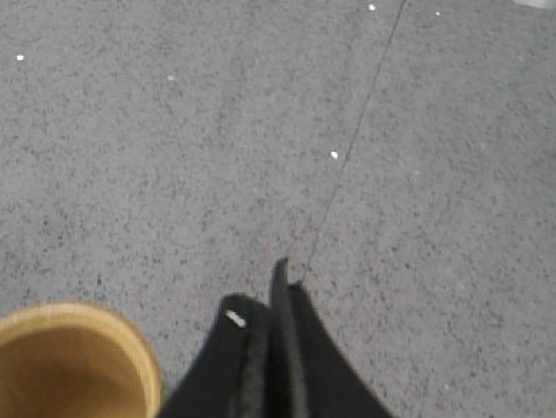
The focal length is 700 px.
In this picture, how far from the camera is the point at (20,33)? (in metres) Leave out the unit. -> 0.584
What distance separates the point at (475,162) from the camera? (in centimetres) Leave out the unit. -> 51.6
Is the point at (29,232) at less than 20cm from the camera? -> No.
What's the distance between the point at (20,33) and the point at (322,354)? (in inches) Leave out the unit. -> 22.2
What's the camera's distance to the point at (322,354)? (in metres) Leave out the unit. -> 0.093
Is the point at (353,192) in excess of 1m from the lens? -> No.
